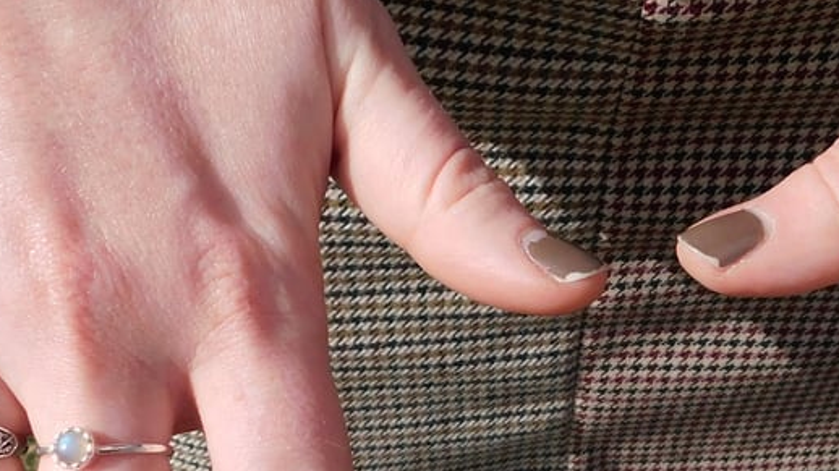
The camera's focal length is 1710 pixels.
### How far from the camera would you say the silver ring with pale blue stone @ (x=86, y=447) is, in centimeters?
~28.0 centimeters.

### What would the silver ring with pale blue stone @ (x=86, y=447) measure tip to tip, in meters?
~0.022 meters.

